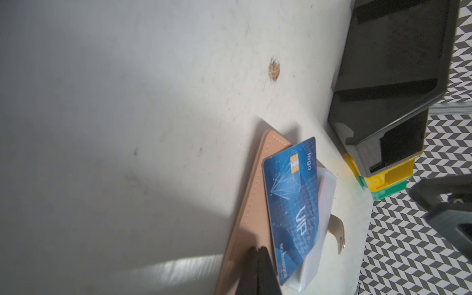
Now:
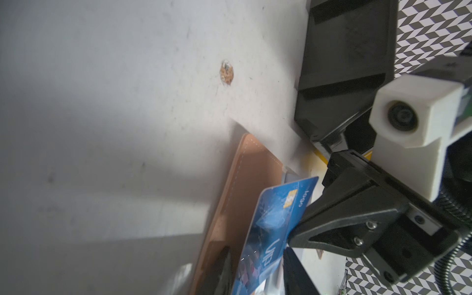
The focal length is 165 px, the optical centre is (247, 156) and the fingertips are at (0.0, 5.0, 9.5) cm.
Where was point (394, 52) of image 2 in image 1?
[450, 56]
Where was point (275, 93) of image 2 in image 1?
[313, 92]
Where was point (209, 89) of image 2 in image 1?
[258, 84]
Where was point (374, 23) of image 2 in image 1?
[427, 24]
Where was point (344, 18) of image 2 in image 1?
[389, 18]
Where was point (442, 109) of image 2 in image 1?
out of view
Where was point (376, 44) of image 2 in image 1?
[426, 46]
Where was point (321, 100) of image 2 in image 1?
[358, 103]
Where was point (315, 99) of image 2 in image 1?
[351, 102]
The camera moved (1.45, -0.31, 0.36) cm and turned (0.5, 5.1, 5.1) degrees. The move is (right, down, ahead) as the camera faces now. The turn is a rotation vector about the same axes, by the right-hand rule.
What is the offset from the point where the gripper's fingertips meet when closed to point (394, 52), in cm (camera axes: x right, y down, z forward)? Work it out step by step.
In image 1: (450, 56)
Lens distortion: small
With the camera's turn undone = (450, 56) rotated by (-0.5, -5.1, -5.1) degrees = (407, 52)
Disparity in x = 407 - 394 = 13 px
Pixels from centre = 407 - 247 = 160 px
Depth = (focal length * move right - pixels from centre * move ahead) / disparity = (165 * 1.45 - 160 * 0.36) / 13 = (239.25 - 57.6) / 13 = 181.65 / 13 = 14.0 cm
Right of the camera ~ 12.4 cm
Down from the camera ~ -8.4 cm
Offset = (right, down, depth) - fingertips = (12.4, -8.4, 14.0) - (0.0, 5.0, 9.5) = (12.4, -13.4, 4.5) cm
Would closing now pinch that exact spot? no
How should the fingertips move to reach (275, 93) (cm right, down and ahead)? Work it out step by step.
In image 1: (313, 92)
Lens distortion: small
With the camera's turn undone = (313, 92) rotated by (-0.5, -5.1, -5.1) degrees = (291, 91)
Disparity in x = 291 - 275 = 16 px
Pixels from centre = 291 - 247 = 44 px
Depth = (focal length * move right - pixels from centre * move ahead) / disparity = (165 * 1.45 - 44 * 0.36) / 16 = (239.25 - 15.84) / 16 = 223.41 / 16 = 14.0 cm
Right of the camera ~ 2.3 cm
Down from the camera ~ -5.0 cm
Offset = (right, down, depth) - fingertips = (2.3, -5.0, 14.0) - (0.0, 5.0, 9.5) = (2.3, -10.0, 4.5) cm
Would closing now pinch that exact spot? no
